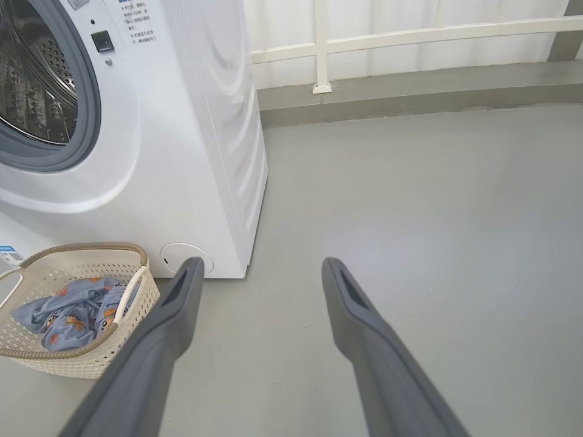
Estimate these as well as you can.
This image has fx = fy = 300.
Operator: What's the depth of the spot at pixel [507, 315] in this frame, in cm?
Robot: approximately 52 centimeters
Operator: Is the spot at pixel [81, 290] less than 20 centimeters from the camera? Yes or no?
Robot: no
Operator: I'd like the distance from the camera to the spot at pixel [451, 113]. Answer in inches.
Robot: approximately 44 inches
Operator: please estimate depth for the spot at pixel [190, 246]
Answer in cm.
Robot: approximately 54 centimeters
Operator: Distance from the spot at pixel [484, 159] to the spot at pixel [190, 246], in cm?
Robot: approximately 80 centimeters
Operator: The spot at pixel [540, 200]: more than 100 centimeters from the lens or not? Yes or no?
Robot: no
